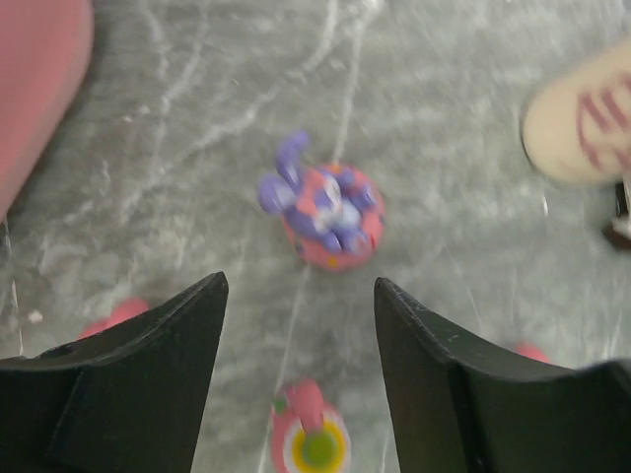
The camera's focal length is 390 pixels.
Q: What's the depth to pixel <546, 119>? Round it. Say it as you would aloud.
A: Twenty-five centimetres
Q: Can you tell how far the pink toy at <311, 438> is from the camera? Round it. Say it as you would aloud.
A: Eighteen centimetres
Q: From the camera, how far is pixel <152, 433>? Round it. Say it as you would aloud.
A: Nine centimetres
